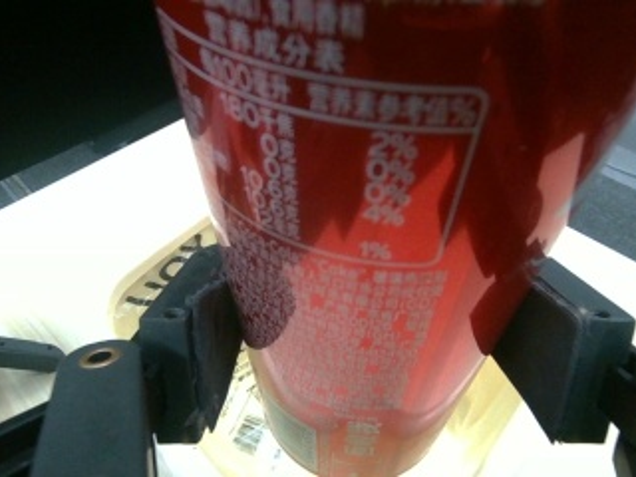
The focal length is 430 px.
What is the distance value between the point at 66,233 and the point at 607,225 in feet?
4.56

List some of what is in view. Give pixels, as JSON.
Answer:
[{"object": "shiny red metal drink can", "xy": [380, 217]}]

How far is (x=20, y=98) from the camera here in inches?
45.03

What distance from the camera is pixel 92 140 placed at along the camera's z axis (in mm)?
1347

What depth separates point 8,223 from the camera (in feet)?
1.30

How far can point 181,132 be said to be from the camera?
484mm

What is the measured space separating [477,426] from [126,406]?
0.823ft

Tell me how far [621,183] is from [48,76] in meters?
1.74

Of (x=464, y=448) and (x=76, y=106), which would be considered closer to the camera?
(x=464, y=448)

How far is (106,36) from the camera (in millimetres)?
1186

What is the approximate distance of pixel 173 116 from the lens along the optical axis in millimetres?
1502

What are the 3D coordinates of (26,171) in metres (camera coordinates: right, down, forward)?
(-0.921, -0.211, 1.369)

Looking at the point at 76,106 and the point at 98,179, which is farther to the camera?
the point at 76,106

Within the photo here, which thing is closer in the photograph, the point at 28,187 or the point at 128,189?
the point at 128,189

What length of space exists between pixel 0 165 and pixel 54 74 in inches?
12.09

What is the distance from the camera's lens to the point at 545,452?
0.27 m

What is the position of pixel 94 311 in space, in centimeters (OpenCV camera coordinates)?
(-17.3, 5.6, 33.5)

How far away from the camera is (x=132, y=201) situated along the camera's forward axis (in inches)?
16.29
